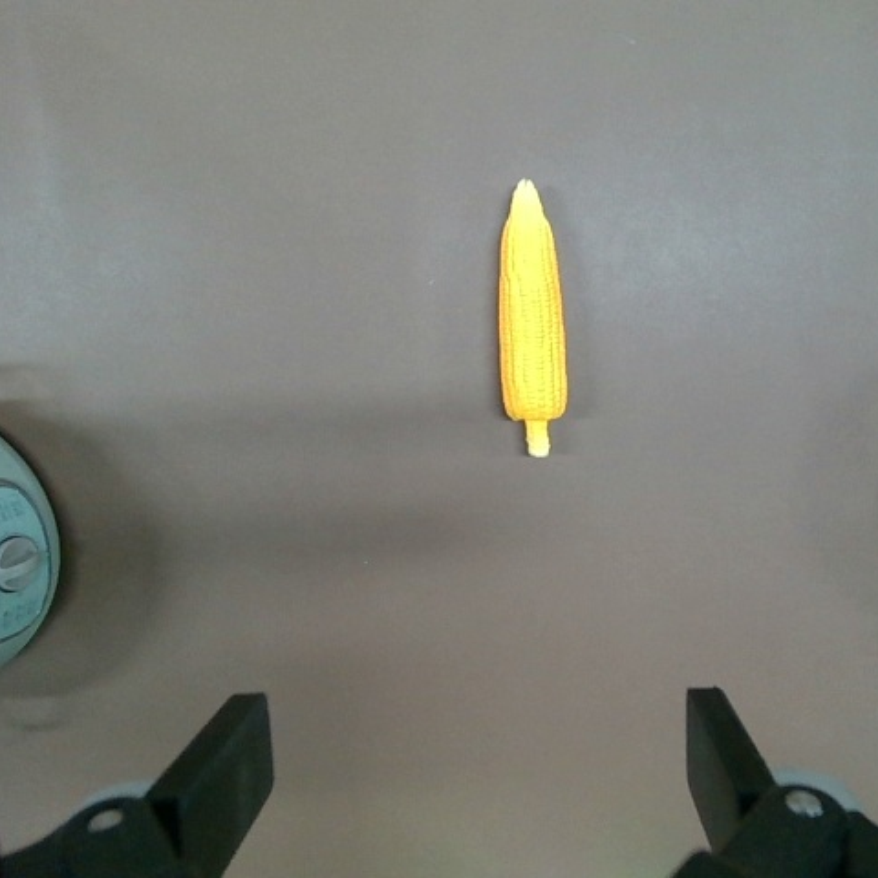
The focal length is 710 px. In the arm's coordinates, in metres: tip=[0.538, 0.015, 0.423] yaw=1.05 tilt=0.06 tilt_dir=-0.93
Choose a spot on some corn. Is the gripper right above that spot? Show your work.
Corn: pixel (533, 361)
Going straight down, the gripper lands at: (520, 428)
Gap right in the picture ≈ 0.011 m
Gap up in the picture ≈ 0.056 m
Picture right, in the arm's axes = (cos(yaw), sin(yaw)) = (cos(1.05), sin(1.05)) = (0.498, 0.867)
Picture up, in the arm's axes = (-sin(yaw), cos(yaw)) = (-0.867, 0.498)
Move = gap right * picture right + gap up * picture up = 0.011 * (0.498, 0.867) + 0.056 * (-0.867, 0.498) = (-0.043, 0.037) m
New position = tip + move = (0.538, 0.015) + (-0.043, 0.037) = (0.495, 0.052) m
Length of the move = sqrt((-0.043)^2 + 0.037^2) = 0.057 m
Lined up (within 0.02 m)? 0.057 >= 0.02, so no
